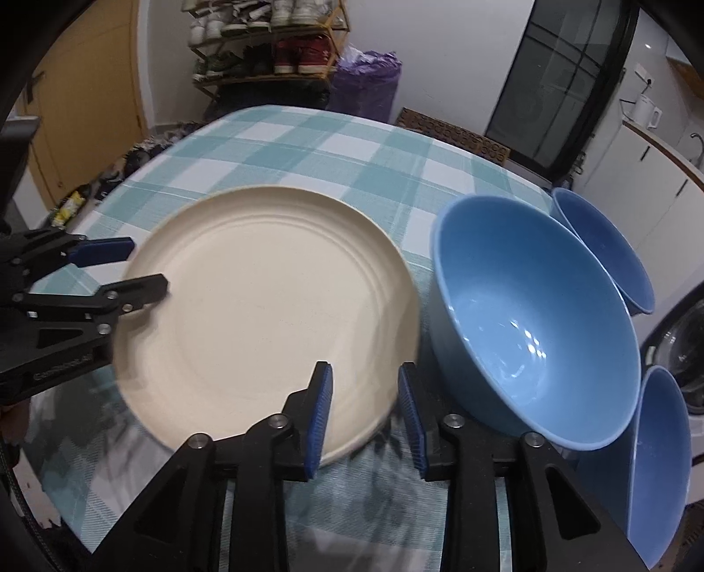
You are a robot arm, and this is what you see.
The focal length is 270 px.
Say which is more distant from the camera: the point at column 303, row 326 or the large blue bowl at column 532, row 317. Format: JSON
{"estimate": "large blue bowl at column 532, row 317"}

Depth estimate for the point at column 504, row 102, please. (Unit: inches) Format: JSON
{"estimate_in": 46.3}

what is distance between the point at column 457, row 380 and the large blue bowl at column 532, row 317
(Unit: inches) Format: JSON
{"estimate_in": 5.2}

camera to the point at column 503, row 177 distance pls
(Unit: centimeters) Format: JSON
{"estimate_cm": 38.9}

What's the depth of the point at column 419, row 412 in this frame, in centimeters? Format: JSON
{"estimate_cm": 8.1}

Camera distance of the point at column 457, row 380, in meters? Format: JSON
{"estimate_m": 0.108}

